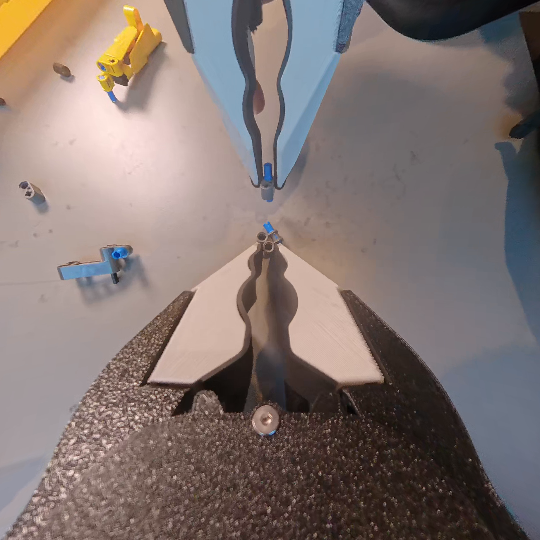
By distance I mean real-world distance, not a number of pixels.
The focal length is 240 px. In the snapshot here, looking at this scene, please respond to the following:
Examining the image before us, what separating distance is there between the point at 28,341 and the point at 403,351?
0.669 ft

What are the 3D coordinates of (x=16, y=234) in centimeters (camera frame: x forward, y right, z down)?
(16.3, -17.2, -2.4)

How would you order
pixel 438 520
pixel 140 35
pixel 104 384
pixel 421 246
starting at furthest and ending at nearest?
1. pixel 140 35
2. pixel 421 246
3. pixel 104 384
4. pixel 438 520

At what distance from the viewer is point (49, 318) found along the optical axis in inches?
5.87

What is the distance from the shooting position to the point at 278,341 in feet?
0.474

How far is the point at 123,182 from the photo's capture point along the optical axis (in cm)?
17.2

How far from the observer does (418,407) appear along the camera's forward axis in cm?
5.8

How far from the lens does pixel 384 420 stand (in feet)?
0.182

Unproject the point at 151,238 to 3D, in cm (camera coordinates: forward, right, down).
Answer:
(16.1, -8.1, -2.1)

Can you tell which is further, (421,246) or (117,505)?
(421,246)

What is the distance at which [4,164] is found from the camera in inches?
6.92

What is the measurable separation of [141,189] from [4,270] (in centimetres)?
10.1

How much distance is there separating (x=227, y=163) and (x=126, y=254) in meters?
0.094

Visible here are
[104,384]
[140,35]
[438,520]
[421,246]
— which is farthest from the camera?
[140,35]

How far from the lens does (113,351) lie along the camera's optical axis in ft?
0.473

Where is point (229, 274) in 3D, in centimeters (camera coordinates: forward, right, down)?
(10.7, -1.8, 0.2)

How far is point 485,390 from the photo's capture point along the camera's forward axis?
13.5 centimetres

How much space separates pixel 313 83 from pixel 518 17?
0.845 ft

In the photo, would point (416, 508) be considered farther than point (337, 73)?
No

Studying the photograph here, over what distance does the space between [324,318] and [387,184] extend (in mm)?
132

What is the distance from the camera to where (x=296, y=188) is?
0.169 meters

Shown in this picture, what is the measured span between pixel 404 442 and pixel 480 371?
0.441ft
